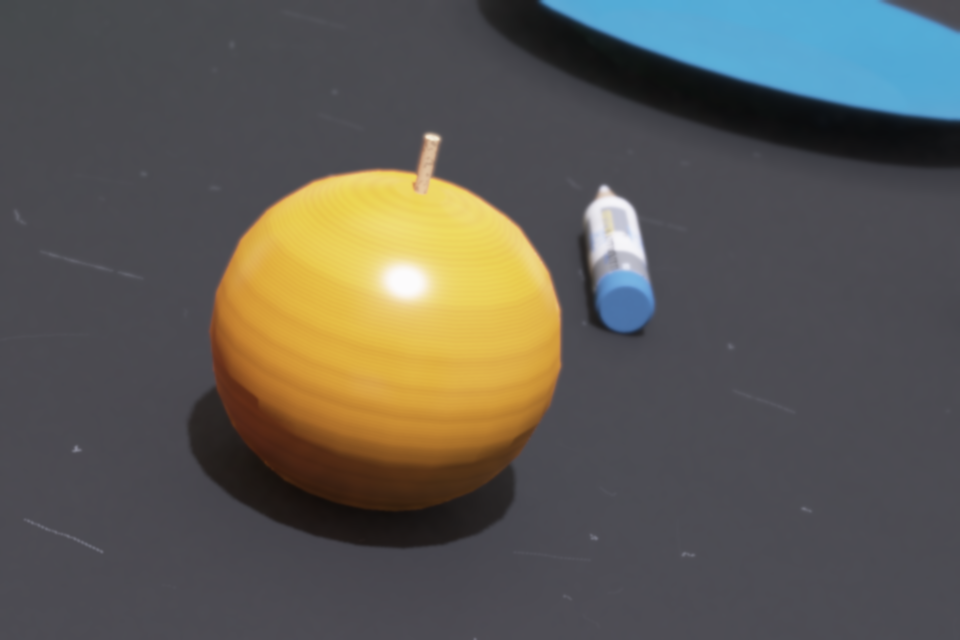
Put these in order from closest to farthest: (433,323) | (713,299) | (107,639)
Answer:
1. (107,639)
2. (433,323)
3. (713,299)

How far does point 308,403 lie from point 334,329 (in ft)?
0.044

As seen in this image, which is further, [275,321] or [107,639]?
[275,321]

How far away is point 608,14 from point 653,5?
0.126ft

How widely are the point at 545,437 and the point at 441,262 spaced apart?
0.081 metres

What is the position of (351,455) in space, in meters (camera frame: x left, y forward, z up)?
(0.022, 0.287, -0.023)

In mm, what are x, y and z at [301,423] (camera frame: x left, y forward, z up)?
(30, 286, -17)

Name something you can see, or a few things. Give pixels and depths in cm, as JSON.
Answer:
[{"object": "marker", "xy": [617, 265], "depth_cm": 41.8}]

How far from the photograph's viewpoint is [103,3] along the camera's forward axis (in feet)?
1.874

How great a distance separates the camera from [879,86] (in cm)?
70.0

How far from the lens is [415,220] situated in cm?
29.0

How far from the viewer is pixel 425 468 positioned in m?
0.290

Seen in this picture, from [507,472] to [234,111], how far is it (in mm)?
202

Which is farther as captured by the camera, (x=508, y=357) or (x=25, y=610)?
(x=508, y=357)

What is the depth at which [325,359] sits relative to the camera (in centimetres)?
28.1

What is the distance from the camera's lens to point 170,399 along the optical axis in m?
0.334

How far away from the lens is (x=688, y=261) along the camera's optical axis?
1.548 feet

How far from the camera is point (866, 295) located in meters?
0.479
